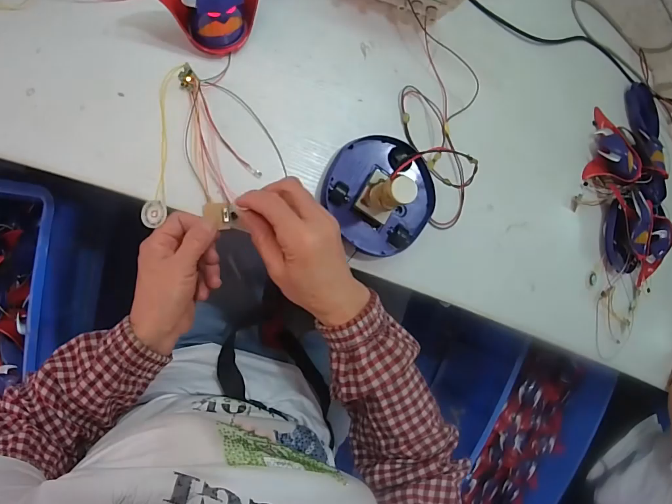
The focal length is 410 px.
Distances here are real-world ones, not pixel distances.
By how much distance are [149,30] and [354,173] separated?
0.24m

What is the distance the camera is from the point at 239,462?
9.60 inches

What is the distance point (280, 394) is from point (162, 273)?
19.5 centimetres

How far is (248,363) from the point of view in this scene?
43.3cm

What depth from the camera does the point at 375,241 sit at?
0.39 meters

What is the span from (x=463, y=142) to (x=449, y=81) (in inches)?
2.77

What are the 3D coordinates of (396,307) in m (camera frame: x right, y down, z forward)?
(0.103, 0.090, 0.671)

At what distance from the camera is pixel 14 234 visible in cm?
50.1

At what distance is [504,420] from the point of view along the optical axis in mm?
754

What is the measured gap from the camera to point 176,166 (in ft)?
1.13

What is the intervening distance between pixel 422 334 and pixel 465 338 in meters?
0.10

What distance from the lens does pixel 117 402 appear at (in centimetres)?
31.3

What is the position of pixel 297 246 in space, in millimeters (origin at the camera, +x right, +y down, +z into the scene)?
(-29, -4, 303)

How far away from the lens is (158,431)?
23.7 centimetres

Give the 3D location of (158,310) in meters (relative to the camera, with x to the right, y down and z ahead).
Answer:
(-0.143, 0.049, 0.304)

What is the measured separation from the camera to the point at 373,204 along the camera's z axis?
372 millimetres
